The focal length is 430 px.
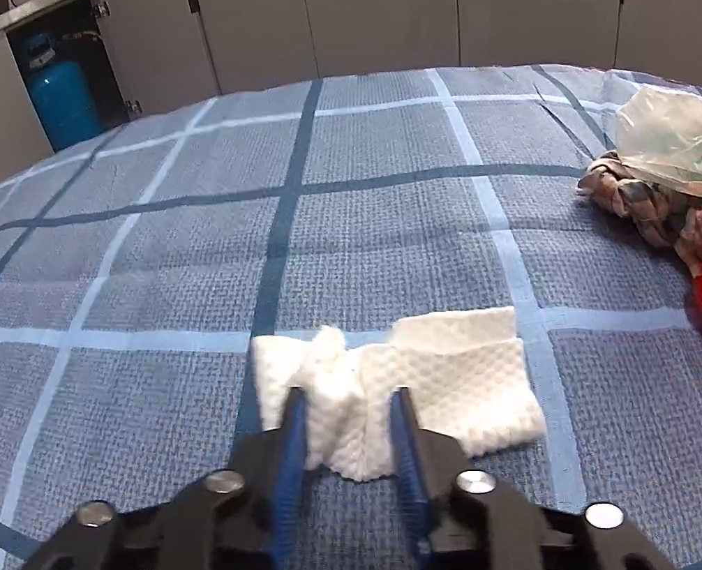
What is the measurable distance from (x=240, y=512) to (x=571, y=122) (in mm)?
306

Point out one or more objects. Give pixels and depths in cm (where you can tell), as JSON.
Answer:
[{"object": "blue checked tablecloth", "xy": [137, 291], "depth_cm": 19.8}, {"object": "blue gas cylinder", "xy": [60, 93], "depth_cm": 121.5}, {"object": "white paper towel", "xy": [416, 389]}]

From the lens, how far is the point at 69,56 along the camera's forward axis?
4.151 feet

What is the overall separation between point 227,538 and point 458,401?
0.276 feet

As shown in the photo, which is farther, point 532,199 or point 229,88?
point 229,88

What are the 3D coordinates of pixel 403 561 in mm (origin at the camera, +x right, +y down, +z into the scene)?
(15, 79, 104)

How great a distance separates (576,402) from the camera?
0.129 meters

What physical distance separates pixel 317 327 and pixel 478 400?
0.228ft

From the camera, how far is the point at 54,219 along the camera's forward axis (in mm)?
266

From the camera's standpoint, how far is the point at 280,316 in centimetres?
17.5

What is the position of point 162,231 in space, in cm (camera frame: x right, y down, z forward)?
(-10.9, -3.2, 23.2)

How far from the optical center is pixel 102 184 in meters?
0.291

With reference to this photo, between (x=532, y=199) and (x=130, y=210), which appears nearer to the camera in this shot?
(x=532, y=199)

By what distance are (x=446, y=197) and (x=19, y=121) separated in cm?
147.5

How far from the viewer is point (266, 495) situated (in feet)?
0.241

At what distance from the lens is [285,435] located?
0.097m

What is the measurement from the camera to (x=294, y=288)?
186mm

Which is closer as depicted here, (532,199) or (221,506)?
(221,506)
